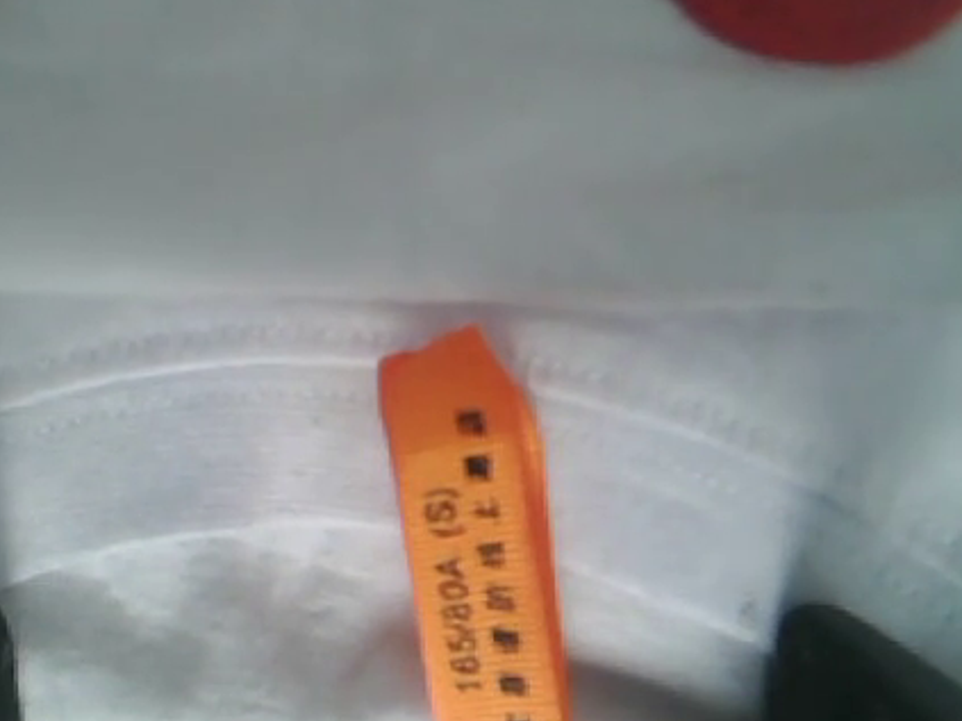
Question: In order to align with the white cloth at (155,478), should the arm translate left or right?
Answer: That's left.

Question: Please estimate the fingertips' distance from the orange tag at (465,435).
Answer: 32mm from the fingertips.

